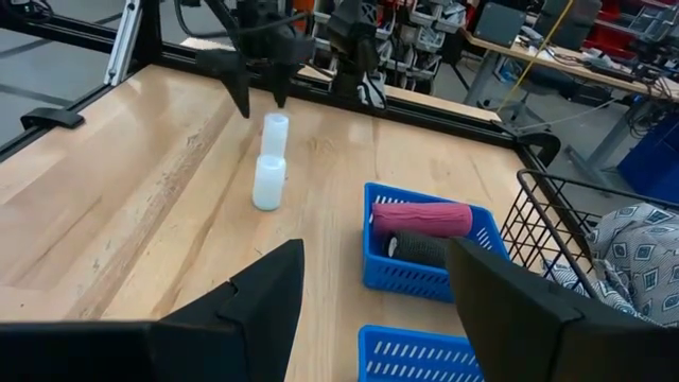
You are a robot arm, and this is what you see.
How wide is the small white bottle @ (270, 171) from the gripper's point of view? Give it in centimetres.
About 3.2 centimetres
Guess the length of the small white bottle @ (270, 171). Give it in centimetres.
About 6.6 centimetres
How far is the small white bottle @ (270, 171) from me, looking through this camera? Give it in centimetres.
About 38.0 centimetres
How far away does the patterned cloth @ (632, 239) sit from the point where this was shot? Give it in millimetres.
About 345 millimetres
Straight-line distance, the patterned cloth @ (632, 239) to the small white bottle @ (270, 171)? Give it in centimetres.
About 38.4 centimetres
